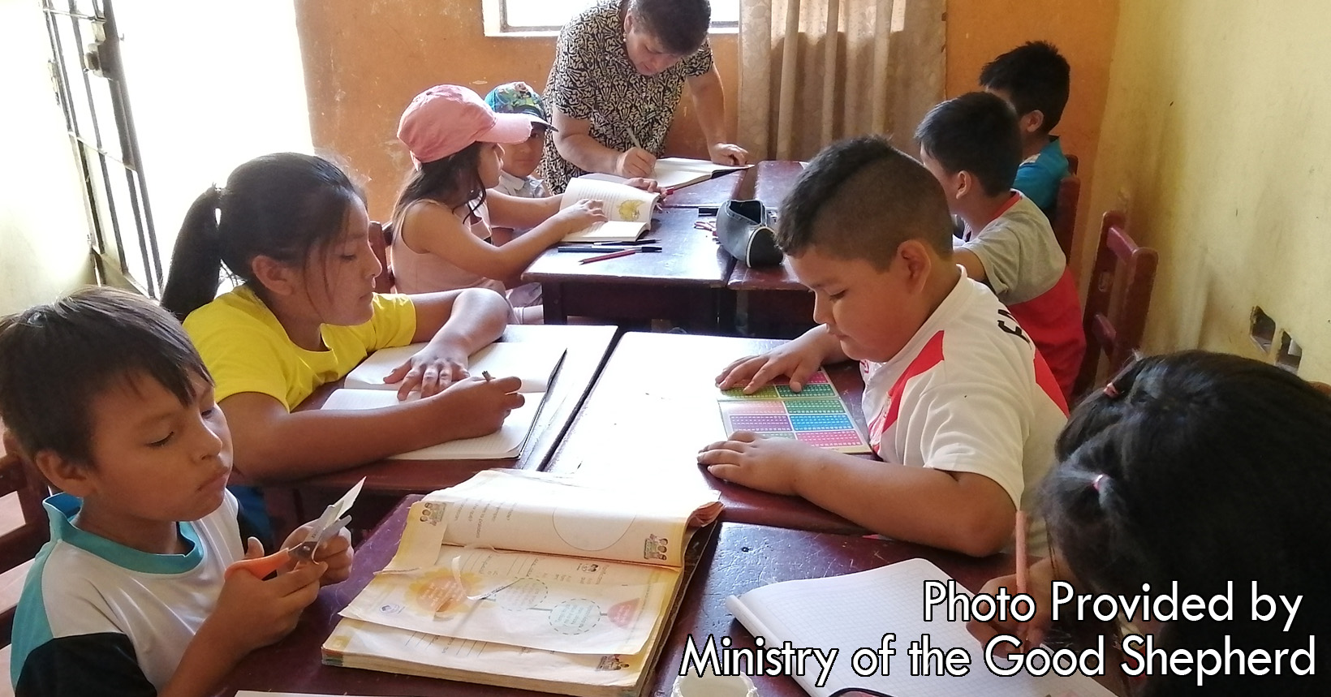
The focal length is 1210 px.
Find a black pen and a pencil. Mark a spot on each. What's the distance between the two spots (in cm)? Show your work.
Black pen: pixel (613, 249), depth ≈ 206.2 cm
Pencil: pixel (1021, 552), depth ≈ 105.7 cm
Difference across the image ≈ 53.0 cm
Depth difference = 206.2 - 105.7 = 100.5 cm
Straight-line distance = √(difference across the image² + depth difference²) = √(53.0² + 100.5²) = 113.6 cm
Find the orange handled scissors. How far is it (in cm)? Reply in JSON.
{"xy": [307, 545], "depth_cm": 108.3}
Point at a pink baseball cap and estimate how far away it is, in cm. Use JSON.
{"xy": [455, 124], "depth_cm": 207.7}
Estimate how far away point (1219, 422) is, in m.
0.852
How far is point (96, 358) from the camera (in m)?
1.080
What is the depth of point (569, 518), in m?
1.146
